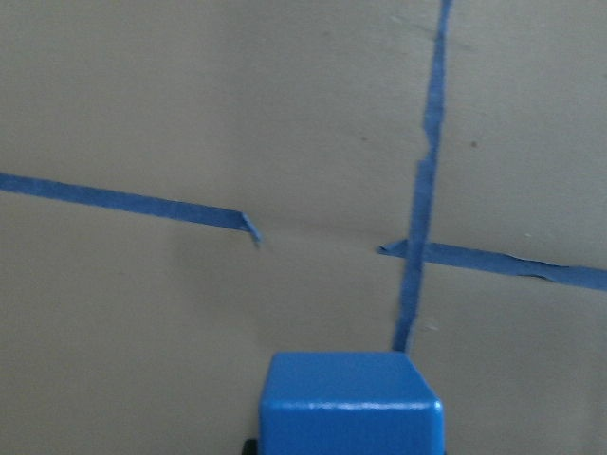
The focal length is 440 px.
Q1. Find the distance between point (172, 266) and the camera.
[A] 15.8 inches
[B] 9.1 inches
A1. [B]

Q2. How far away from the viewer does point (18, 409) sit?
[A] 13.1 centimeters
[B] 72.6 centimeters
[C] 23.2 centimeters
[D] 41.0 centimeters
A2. [C]

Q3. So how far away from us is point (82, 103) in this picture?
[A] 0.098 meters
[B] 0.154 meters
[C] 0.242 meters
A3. [C]

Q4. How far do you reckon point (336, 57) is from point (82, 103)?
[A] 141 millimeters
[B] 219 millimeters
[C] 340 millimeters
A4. [A]

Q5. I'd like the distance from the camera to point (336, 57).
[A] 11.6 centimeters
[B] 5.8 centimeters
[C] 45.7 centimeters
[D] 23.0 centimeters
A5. [D]

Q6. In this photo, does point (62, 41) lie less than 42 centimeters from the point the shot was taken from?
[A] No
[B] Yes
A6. [B]

